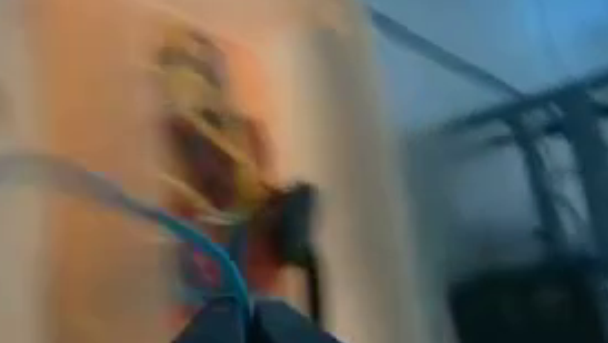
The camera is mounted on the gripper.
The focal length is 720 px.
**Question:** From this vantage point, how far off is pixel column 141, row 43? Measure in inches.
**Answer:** 10.2 in

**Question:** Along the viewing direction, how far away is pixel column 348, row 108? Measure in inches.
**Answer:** 16.9 in

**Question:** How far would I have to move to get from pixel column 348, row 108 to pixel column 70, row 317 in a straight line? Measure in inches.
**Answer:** 8.7 in

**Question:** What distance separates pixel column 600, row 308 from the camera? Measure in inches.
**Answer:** 98.8 in

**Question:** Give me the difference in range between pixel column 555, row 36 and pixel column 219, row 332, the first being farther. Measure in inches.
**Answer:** 166.9 in

